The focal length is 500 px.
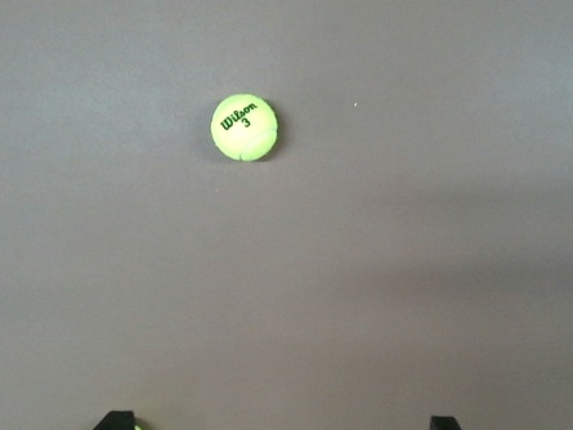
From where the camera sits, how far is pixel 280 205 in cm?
58.1

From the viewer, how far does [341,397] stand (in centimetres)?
60.9

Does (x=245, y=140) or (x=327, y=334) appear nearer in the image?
(x=245, y=140)

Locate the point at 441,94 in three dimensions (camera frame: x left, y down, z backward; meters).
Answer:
(-0.171, -0.132, -0.554)

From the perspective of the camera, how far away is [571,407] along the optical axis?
0.59 m

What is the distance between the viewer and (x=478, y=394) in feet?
1.97

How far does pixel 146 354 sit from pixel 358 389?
0.27 metres

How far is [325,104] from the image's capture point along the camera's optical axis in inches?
22.15

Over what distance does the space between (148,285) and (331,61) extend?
1.095ft

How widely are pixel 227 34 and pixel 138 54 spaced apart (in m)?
0.10

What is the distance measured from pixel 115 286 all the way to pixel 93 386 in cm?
13.8

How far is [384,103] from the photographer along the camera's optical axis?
1.832ft

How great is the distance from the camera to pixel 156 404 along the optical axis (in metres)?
0.62

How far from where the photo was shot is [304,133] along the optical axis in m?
0.57

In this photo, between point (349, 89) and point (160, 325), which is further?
point (160, 325)

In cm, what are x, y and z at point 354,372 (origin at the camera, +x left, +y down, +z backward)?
(-8.5, 19.6, -60.4)

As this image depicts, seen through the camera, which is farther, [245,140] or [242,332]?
[242,332]

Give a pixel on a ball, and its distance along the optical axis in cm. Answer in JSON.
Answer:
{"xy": [245, 128], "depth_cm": 50.8}
